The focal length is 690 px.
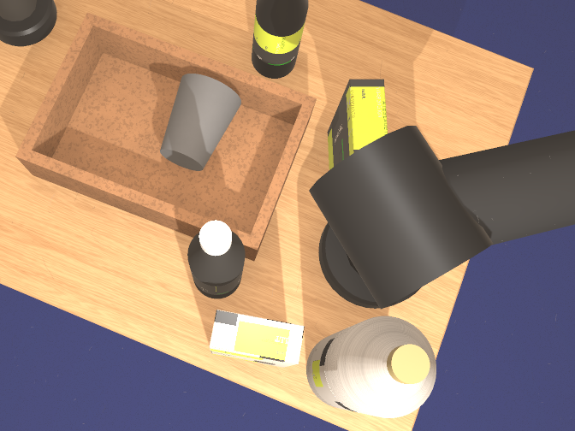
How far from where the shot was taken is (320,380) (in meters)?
0.725

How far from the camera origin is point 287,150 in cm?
81.8

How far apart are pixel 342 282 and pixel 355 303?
1.40 inches

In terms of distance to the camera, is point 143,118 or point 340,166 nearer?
point 340,166

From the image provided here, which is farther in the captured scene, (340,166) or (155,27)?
(155,27)

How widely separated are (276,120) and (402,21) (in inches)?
9.00

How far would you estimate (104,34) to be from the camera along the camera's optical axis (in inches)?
33.30

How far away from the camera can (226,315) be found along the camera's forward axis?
2.199 ft

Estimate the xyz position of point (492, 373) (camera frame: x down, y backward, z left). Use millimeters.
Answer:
(375, -1666, -486)

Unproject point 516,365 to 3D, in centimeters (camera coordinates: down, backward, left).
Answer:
(35.8, -167.5, -54.5)

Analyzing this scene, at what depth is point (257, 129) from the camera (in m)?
0.897

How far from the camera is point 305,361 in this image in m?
0.836

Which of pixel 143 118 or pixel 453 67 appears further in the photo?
pixel 453 67

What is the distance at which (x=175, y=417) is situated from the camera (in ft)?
5.164

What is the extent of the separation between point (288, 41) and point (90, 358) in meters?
1.042

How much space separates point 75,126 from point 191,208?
0.604ft

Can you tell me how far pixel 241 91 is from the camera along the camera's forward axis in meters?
0.860
